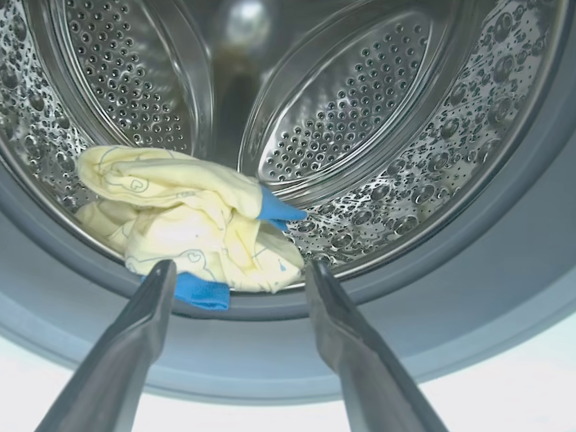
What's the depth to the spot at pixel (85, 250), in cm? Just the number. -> 23.1
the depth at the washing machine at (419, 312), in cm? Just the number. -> 18.7
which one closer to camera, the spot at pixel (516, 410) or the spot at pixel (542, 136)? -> spot at pixel (542, 136)
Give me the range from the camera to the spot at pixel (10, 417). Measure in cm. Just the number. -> 17.3
